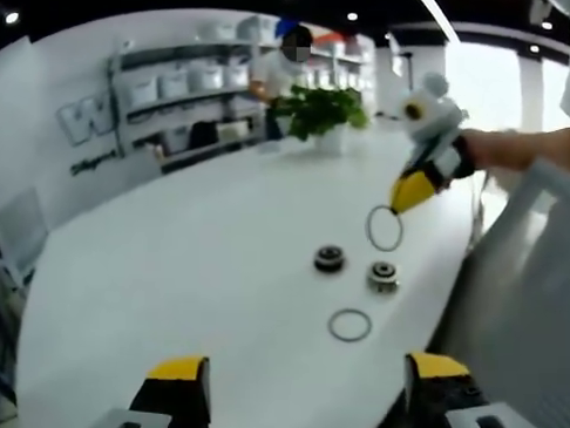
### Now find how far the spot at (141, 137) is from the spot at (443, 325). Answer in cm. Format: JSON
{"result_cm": 281.8}

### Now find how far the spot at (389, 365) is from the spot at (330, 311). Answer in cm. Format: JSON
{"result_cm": 9.3}

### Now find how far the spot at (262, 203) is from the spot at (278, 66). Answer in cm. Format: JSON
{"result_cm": 137.6}

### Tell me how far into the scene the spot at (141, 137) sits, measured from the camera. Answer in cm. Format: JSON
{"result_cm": 225.2}

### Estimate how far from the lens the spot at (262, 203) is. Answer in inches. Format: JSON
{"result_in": 22.8}

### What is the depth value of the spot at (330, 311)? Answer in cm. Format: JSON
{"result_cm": 25.9}

